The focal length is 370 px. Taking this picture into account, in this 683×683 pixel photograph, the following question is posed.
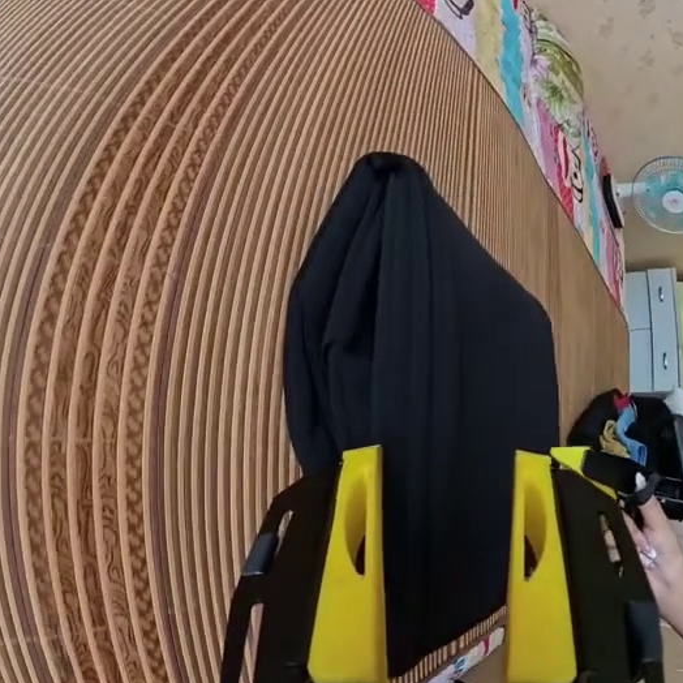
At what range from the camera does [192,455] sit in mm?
204

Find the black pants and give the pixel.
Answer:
(420, 369)

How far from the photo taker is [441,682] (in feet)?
0.993

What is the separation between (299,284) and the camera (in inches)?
9.88

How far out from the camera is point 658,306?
2.105 metres

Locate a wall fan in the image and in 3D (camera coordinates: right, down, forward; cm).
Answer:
(677, 193), at (138.5, -81.9, 118.3)

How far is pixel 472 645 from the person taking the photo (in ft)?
1.146

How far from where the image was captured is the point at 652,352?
2.066 meters

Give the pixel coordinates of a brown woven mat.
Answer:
(82, 343)

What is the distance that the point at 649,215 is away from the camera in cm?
134.2

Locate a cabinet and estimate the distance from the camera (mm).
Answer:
(649, 325), 2125 mm
